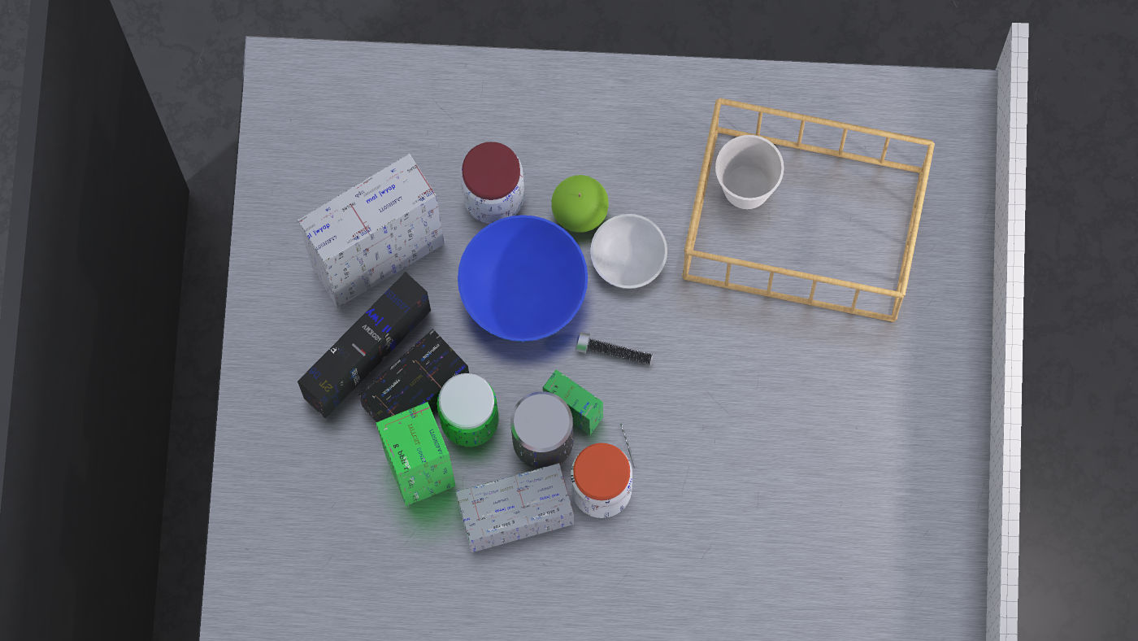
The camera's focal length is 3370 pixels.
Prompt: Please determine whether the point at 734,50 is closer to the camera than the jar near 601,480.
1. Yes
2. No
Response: 2

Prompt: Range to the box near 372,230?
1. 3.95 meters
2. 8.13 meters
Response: 1

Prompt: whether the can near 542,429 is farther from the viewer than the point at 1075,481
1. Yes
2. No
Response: 2

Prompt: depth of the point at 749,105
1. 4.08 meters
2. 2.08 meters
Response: 1

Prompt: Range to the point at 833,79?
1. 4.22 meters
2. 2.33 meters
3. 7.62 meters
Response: 1

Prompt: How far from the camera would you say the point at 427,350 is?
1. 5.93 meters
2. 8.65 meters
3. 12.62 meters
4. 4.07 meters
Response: 4

